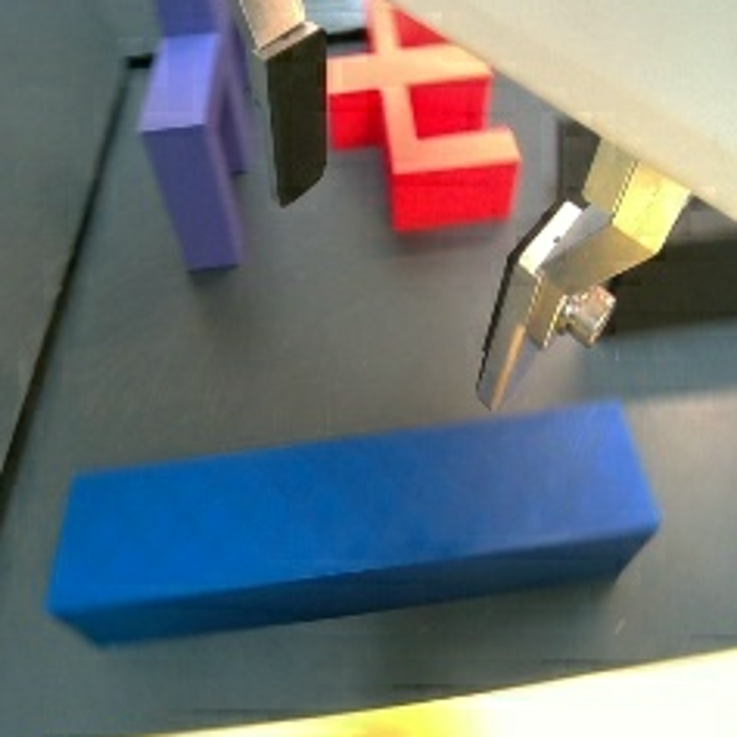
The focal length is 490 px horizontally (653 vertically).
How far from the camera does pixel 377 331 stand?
24.4 cm

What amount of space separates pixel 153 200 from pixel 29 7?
0.128m

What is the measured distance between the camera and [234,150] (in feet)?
0.969

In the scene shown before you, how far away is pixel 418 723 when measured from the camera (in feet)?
0.394

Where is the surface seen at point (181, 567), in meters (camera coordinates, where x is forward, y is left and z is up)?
(0.156, 0.060, -0.048)

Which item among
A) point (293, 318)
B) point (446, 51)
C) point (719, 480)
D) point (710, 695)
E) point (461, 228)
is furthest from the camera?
point (446, 51)

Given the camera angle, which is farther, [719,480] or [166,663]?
[719,480]

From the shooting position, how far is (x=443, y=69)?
0.965ft

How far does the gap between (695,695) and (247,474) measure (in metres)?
0.136

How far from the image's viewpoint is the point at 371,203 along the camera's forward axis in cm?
28.7

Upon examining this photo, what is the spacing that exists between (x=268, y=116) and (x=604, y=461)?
14.3 centimetres

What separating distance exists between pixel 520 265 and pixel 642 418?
13.8 centimetres

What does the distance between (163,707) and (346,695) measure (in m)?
0.066

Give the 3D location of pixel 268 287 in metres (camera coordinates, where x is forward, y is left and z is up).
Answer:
(0.260, 0.053, 0.033)

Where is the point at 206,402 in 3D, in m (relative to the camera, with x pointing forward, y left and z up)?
(0.228, 0.076, -0.012)

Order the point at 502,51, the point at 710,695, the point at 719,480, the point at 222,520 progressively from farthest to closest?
the point at 719,480
the point at 222,520
the point at 710,695
the point at 502,51

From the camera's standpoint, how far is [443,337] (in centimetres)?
24.1

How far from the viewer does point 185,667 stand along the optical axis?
0.580 ft

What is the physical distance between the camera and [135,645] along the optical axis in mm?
181

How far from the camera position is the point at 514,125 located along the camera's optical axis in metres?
0.316

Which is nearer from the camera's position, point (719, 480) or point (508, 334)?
point (508, 334)

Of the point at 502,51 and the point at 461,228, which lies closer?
the point at 502,51

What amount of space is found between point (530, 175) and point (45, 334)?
0.908 feet
